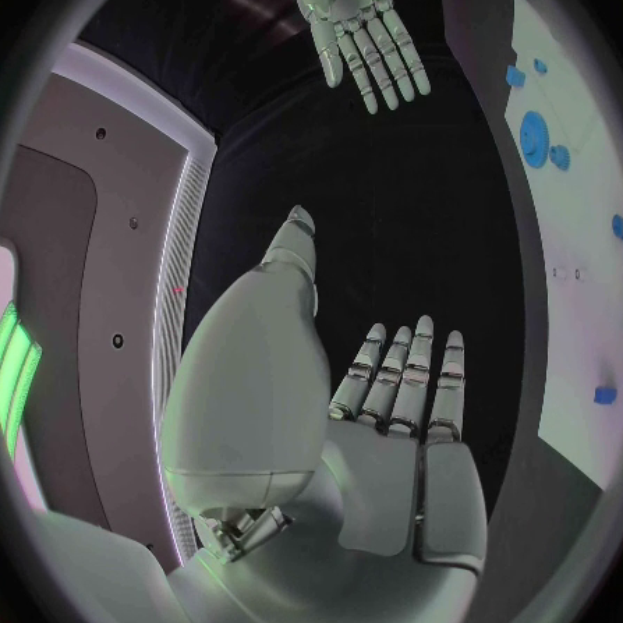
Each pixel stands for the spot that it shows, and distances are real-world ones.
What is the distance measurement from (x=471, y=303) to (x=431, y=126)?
49.2 cm

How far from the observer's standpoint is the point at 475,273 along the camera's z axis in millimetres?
371

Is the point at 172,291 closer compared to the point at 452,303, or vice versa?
the point at 452,303

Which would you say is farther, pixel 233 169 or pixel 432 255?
pixel 233 169

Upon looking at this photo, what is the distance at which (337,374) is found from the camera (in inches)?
22.30

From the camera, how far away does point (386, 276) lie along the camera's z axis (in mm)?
505

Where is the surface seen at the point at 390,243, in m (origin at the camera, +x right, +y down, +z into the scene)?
(0.228, -0.158, 0.505)

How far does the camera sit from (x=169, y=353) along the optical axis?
3.761 ft

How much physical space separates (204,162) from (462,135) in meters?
1.719

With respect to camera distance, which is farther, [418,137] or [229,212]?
[229,212]

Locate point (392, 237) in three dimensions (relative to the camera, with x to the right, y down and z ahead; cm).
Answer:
(23.3, -17.1, 50.3)

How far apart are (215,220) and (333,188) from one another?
0.829 metres

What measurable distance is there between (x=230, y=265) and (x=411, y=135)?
0.912m

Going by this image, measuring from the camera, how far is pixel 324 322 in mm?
603

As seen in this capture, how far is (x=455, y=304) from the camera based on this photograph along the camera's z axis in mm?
399

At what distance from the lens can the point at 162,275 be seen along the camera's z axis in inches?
44.58

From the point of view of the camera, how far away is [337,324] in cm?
57.6
